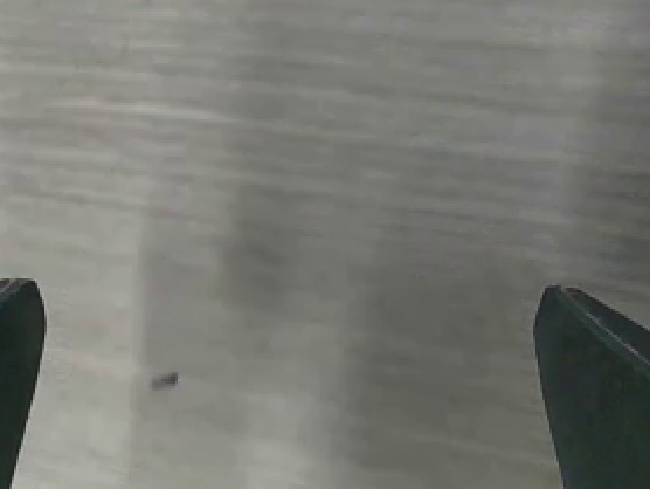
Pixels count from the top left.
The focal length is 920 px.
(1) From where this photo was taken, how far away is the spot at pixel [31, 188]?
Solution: 7.6 inches.
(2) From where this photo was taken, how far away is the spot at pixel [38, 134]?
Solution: 7.6 inches.
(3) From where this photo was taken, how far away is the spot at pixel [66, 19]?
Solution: 7.5 inches.
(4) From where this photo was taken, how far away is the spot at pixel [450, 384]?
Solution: 6.6 inches.
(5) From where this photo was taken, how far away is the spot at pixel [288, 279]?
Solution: 7.0 inches.
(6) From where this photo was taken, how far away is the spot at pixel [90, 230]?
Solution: 7.5 inches.
